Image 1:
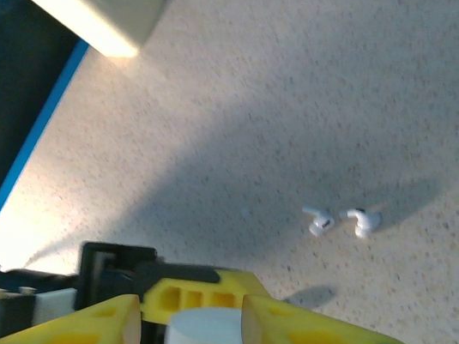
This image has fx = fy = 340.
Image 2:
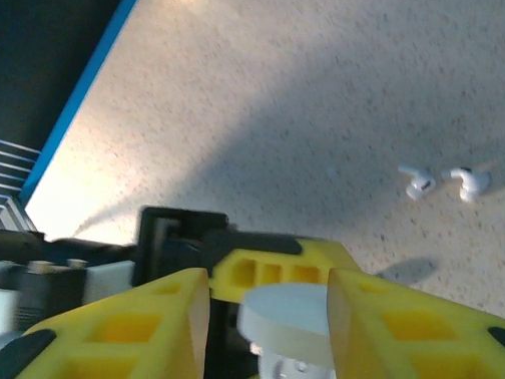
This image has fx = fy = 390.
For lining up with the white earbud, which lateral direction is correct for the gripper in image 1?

right

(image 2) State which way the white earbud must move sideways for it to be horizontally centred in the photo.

left

